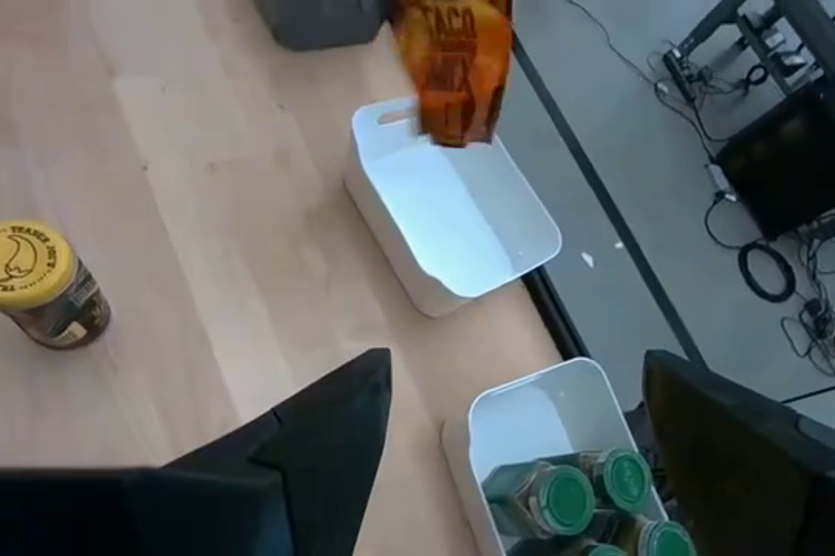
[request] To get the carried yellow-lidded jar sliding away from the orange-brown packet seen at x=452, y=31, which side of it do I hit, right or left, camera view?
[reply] right
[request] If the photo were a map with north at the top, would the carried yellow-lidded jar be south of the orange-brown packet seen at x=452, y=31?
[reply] yes
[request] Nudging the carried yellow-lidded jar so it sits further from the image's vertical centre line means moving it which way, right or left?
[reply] left
